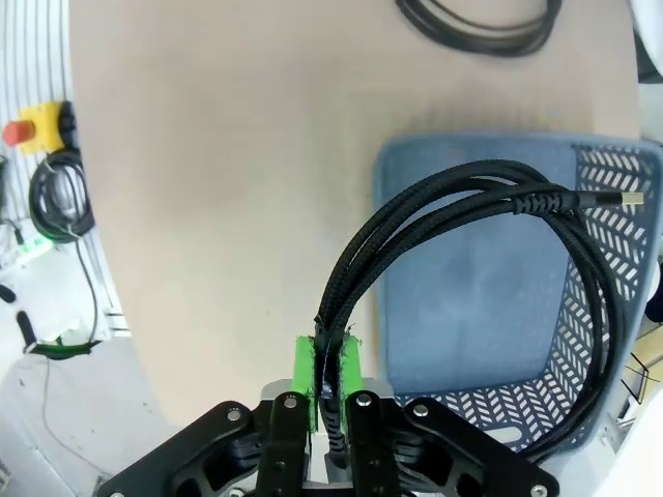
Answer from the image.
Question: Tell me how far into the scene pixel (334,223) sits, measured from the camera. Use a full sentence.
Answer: Seen from the camera, pixel (334,223) lies at a depth of 0.348 m.

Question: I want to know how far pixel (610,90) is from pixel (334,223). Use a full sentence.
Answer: Pixel (610,90) and pixel (334,223) are 0.321 m apart.

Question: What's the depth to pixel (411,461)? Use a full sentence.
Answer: The distance from the camera to pixel (411,461) comes out to 0.096 m.

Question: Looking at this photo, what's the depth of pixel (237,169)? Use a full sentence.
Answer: Pixel (237,169) appears at a camera distance of 0.332 m.

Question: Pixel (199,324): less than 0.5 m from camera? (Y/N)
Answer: Y.

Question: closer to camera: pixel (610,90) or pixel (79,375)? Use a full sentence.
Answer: Comparing pixel (610,90) with pixel (79,375), the nearer to the camera is pixel (610,90).

